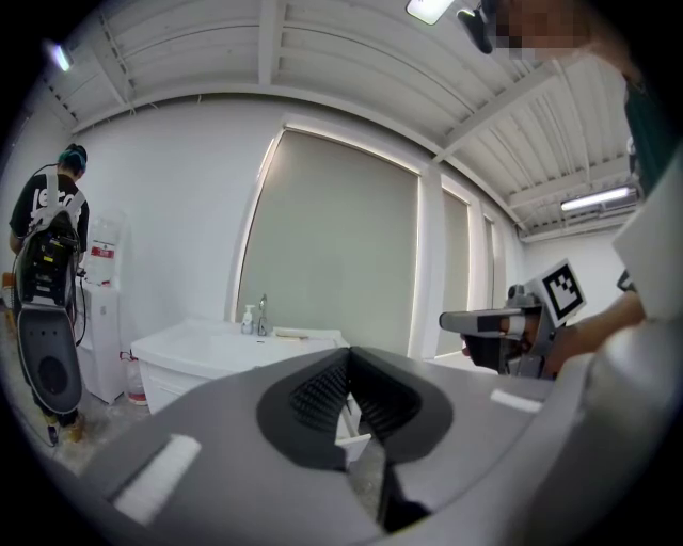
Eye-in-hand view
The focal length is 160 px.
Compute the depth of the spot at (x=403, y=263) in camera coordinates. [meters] 1.52 m
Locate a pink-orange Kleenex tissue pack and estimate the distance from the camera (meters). This photo doesn't show any pink-orange Kleenex tissue pack.
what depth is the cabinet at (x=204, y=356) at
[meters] 0.58 m
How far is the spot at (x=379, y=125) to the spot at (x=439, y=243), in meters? 1.43 m
